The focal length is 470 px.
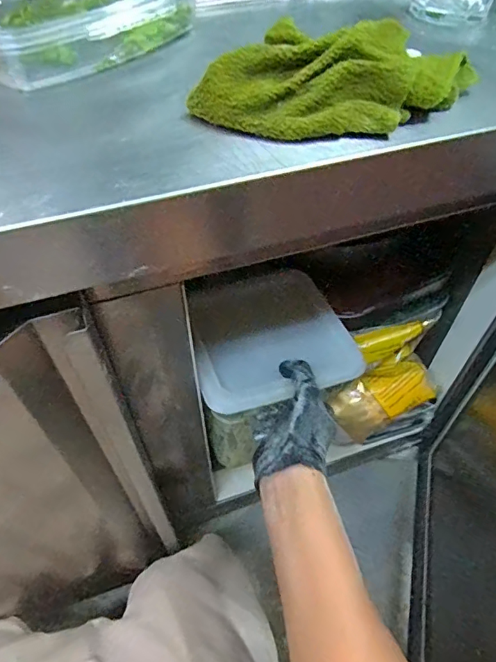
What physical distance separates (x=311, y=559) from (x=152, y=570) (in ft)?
1.086

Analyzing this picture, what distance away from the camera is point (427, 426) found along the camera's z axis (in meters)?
0.792

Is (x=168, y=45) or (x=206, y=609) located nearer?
(x=168, y=45)

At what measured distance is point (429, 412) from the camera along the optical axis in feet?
2.454

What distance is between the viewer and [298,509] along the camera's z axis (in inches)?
15.95

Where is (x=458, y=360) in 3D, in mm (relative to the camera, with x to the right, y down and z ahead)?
(308, 43, 685)

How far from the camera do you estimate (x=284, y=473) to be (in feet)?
1.383

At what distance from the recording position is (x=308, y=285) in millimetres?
613

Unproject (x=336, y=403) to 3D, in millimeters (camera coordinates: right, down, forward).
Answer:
(132, 108, 696)

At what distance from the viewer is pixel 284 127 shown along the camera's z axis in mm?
267

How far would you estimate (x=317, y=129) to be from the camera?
27.0cm

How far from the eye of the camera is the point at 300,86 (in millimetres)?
268

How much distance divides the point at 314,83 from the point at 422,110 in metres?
0.072

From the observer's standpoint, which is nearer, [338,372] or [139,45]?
[139,45]

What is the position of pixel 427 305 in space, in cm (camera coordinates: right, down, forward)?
(24.9, -3.6, 65.2)

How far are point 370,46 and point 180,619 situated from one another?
57.5 centimetres

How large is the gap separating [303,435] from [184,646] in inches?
11.00

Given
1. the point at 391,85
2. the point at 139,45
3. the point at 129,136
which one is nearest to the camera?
the point at 391,85

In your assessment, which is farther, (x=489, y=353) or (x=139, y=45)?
(x=489, y=353)

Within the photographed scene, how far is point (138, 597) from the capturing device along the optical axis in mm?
604

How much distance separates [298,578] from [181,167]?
32.5cm

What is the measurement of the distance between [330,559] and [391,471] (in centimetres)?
64.0

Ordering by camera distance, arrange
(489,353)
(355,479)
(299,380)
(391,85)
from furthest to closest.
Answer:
1. (355,479)
2. (489,353)
3. (299,380)
4. (391,85)
